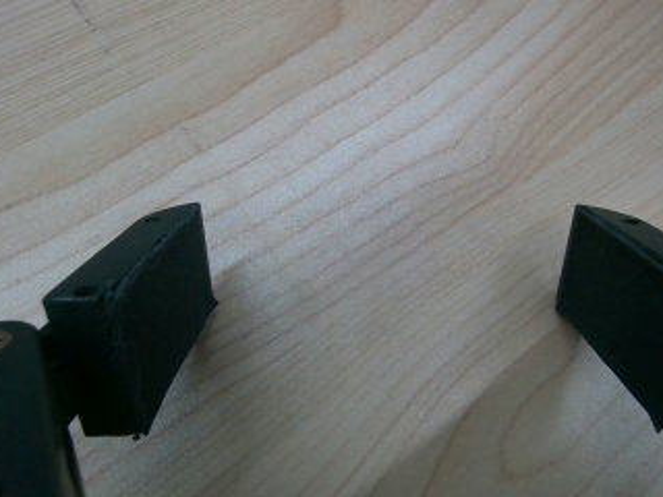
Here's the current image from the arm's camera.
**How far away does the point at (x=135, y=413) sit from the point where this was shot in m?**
About 0.071 meters

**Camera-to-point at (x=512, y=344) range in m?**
About 0.100 meters

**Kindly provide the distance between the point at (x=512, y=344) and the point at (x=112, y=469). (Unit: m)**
About 0.089 meters

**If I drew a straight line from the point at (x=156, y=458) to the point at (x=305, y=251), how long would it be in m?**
About 0.054 meters

